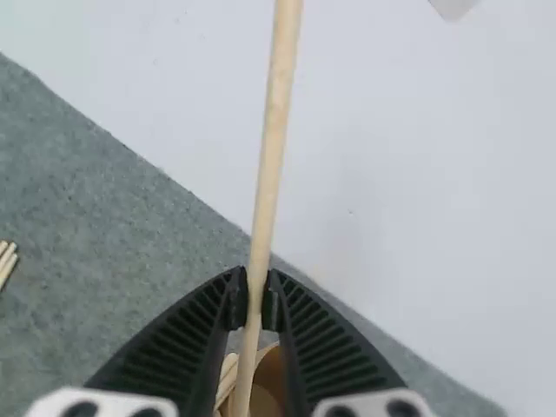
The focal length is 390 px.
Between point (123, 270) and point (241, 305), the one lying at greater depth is point (123, 270).
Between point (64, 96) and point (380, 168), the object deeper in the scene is point (64, 96).
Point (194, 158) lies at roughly 0.468 m from the camera.
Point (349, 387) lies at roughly 0.082 m from the camera.
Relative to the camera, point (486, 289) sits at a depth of 0.449 m.
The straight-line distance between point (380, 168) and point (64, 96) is 0.382 m.
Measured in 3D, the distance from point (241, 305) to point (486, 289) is 0.413 m.
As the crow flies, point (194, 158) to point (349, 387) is 0.417 m.
